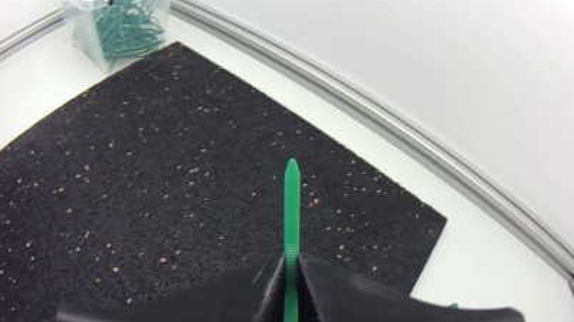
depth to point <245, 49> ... 64 cm
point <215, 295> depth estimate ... 6 cm
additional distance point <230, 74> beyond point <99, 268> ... 25 cm
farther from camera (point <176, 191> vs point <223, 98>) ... point <223, 98>
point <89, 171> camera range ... 40 cm
